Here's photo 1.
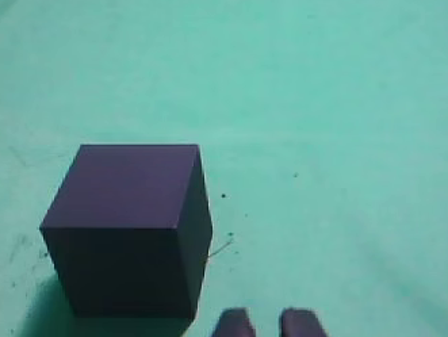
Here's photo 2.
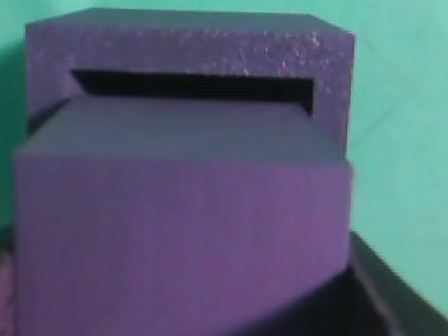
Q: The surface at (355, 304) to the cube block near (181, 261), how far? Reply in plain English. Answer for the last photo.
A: The distance from the surface at (355, 304) to the cube block near (181, 261) is 2.8 cm.
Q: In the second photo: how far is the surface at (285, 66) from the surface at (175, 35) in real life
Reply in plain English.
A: The straight-line distance between the surface at (175, 35) and the surface at (285, 66) is 2.8 cm.
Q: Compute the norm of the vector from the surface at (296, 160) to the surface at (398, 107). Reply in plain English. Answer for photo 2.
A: The vector from the surface at (296, 160) to the surface at (398, 107) has a length of 15.0 cm.
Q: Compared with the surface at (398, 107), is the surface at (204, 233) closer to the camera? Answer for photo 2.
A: Yes
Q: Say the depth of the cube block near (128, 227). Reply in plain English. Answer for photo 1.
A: The depth at the cube block near (128, 227) is 26.1 cm.
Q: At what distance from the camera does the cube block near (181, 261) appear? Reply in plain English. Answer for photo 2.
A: Seen from the camera, the cube block near (181, 261) lies at a depth of 10.2 cm.
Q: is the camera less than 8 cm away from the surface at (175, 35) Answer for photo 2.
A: No
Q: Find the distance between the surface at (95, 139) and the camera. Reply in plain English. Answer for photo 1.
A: The camera is separated from the surface at (95, 139) by 41.5 cm.
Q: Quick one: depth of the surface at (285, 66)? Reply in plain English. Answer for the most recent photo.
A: Seen from the camera, the surface at (285, 66) lies at a depth of 15.0 cm.
